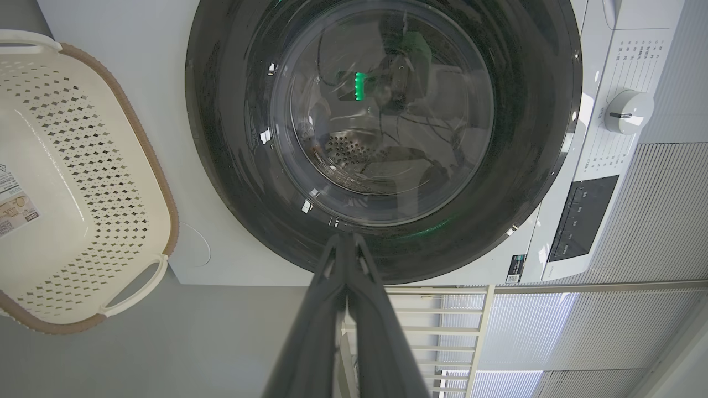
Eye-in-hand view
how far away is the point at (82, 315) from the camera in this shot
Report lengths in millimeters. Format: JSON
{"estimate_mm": 274}
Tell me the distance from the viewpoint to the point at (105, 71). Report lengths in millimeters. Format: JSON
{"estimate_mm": 299}
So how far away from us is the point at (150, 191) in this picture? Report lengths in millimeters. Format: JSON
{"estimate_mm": 375}
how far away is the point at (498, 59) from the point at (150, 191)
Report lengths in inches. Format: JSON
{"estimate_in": 19}
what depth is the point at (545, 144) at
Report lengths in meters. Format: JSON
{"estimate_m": 0.28}
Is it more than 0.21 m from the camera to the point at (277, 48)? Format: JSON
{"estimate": true}
